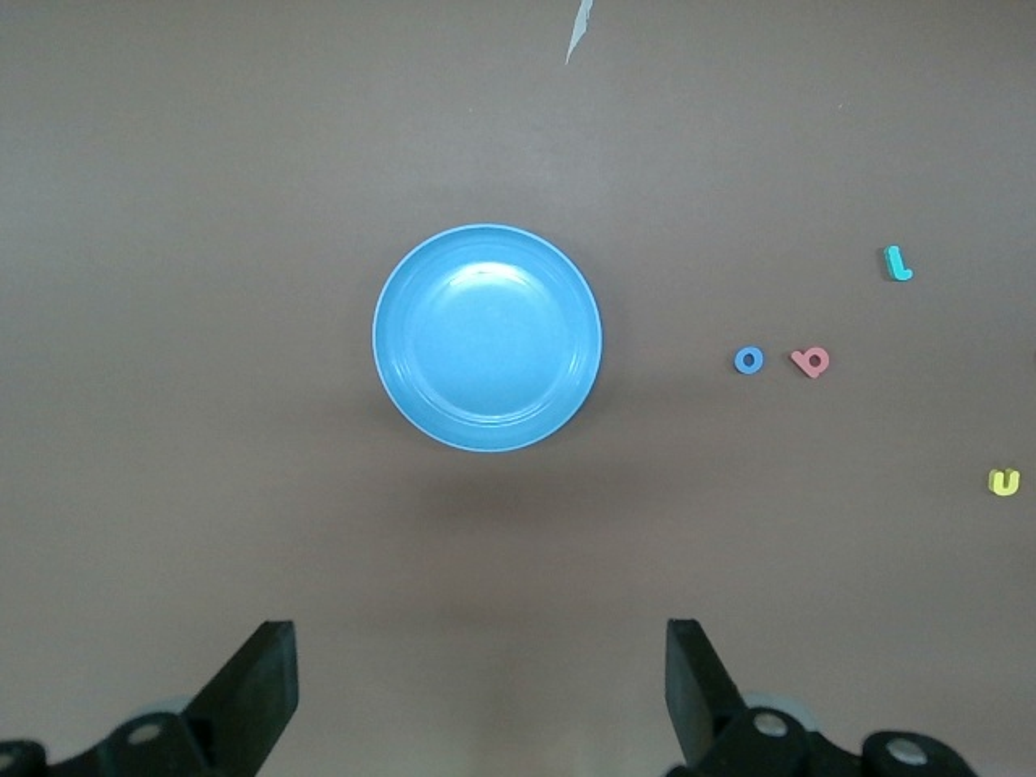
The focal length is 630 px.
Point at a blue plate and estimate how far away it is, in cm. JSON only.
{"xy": [488, 322], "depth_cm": 55.6}
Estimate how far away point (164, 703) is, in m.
0.64
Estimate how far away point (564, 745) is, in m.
0.65
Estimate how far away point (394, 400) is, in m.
0.55
